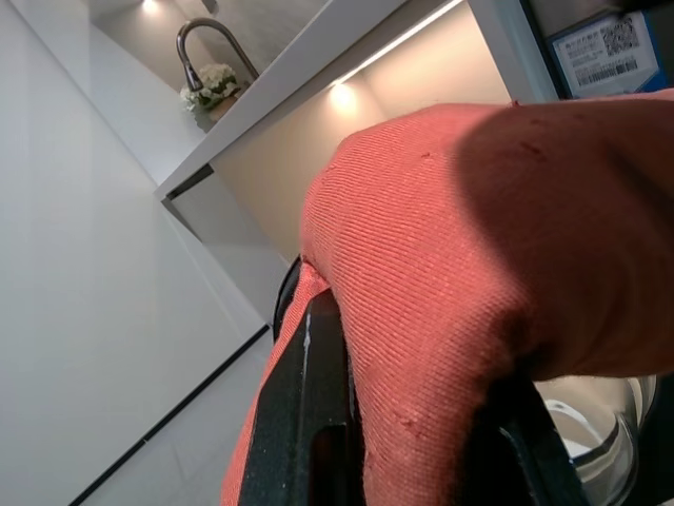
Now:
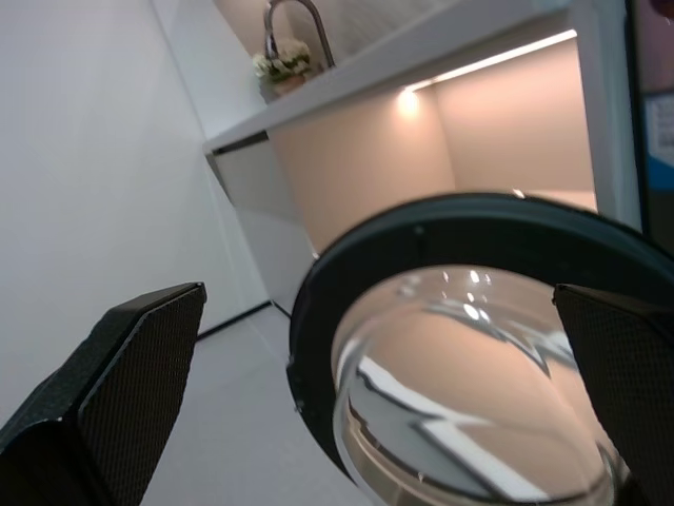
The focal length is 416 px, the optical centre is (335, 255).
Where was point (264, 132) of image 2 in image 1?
[208, 165]
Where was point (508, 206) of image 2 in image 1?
hidden
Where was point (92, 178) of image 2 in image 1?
[54, 257]
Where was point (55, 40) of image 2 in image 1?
out of view
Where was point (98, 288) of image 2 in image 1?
[93, 363]
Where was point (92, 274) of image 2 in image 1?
[83, 351]
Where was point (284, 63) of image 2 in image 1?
[212, 90]
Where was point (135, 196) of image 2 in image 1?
[103, 262]
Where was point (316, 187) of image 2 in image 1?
[275, 204]
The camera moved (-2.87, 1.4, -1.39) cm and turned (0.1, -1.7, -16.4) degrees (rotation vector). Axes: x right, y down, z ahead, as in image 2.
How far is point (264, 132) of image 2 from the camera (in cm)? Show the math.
Match in image 1: (208, 165)
Lens distortion: small
Without the rotation = (208, 165) rotated by (-0.1, 1.7, 16.4) degrees = (251, 136)
Shift in x = 251 − 264 = -13 px
Pixels from centre = 251 − 335 = -84 px
Depth = (focal length × move right − pixels from centre × move ahead) / shift = (416 × (-2.87) − (-84) × (-1.39)) / (-13) = (-1193.92 − 116.76) / (-13) = -1310.68 / (-13) = 100.8 cm
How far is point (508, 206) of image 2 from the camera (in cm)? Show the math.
Match in image 1: hidden, so can't triangulate
Estimated depth ≈ 32.8 cm
